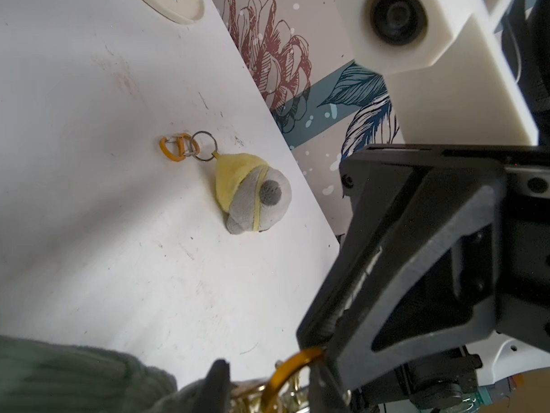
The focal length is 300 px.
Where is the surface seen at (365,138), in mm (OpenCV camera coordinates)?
(181, -128, 612)

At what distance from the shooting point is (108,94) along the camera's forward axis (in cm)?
23.0

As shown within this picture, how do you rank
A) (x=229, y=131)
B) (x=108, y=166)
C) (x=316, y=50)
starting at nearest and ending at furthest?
(x=108, y=166) → (x=229, y=131) → (x=316, y=50)

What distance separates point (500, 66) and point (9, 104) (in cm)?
22.5

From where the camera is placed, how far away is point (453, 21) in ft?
0.26

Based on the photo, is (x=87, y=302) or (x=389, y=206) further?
(x=87, y=302)

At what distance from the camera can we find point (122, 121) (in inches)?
9.18

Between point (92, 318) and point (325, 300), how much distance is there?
126 millimetres

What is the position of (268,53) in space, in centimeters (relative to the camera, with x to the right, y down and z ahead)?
(-1.3, -28.2, 59.4)

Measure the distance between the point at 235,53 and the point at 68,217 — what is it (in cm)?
43.0

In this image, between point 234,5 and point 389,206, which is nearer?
point 389,206

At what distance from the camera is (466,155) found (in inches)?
4.64

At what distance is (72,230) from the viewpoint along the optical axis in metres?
0.17

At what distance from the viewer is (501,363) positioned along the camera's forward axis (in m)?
0.34

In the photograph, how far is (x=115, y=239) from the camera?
0.627 feet

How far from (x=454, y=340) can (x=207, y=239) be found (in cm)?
20.2

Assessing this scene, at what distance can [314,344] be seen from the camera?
0.374 feet

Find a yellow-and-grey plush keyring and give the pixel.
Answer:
[251, 194]

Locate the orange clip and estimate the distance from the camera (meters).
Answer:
(290, 371), 0.106 meters
